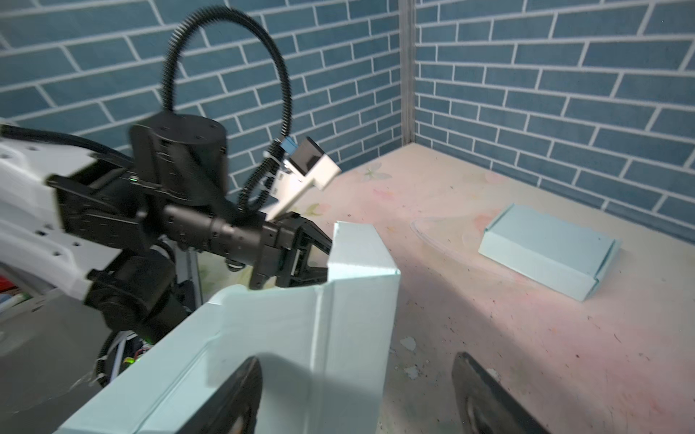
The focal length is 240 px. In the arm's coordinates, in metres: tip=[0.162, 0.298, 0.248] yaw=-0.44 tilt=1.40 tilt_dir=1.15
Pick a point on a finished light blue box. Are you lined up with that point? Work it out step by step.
Finished light blue box: pixel (561, 254)
Spot straight below the gripper: below the image
Error right in the image ~ 0.289 m
Error up in the image ~ 0.220 m
Image right, in the arm's axes = (cos(yaw), sin(yaw)) = (cos(-0.44), sin(-0.44)) = (0.905, -0.426)
Image up, in the arm's axes = (-sin(yaw), cos(yaw)) = (0.426, 0.905)
Move = error right * image right + error up * image up = 0.289 * (0.905, -0.426) + 0.220 * (0.426, 0.905) = (0.355, 0.076) m
New position = tip + move = (0.162, 0.298) + (0.355, 0.076) = (0.517, 0.374) m
Distance to move = sqrt(0.355**2 + 0.076**2) = 0.363 m
Lined up (within 0.02 m)? 0.363 >= 0.02, so no
